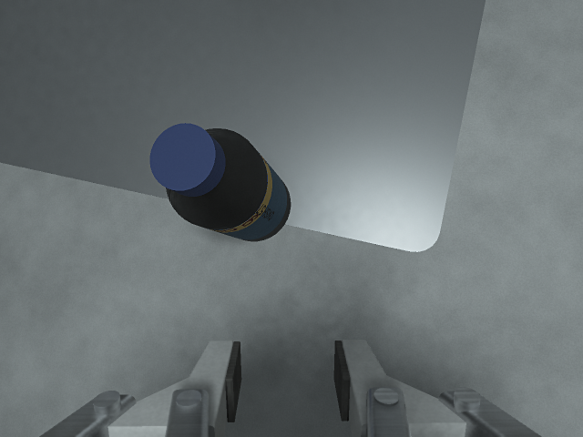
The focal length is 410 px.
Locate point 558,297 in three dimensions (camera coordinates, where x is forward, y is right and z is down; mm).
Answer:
(251, 163, 48)

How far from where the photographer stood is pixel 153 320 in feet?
0.965

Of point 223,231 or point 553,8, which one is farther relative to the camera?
point 553,8

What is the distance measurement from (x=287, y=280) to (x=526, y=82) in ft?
0.681

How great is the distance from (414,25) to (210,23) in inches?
6.05

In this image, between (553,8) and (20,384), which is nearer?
(553,8)

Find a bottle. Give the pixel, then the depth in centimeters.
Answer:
[219,182], 18.8 centimeters

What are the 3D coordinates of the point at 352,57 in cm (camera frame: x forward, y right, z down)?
(29.6, 4.4, -11.6)

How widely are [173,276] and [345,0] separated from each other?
0.238m

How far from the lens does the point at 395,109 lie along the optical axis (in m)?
0.285

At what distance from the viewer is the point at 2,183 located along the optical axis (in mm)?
333

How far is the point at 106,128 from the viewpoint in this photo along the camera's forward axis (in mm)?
323

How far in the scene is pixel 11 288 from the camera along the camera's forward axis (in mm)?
318

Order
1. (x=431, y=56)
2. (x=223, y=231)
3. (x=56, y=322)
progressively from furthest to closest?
1. (x=56, y=322)
2. (x=431, y=56)
3. (x=223, y=231)

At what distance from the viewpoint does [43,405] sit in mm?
300

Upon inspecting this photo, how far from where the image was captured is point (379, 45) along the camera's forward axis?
0.294 m

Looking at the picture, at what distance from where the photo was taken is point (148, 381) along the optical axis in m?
0.289

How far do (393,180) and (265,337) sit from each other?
137 millimetres
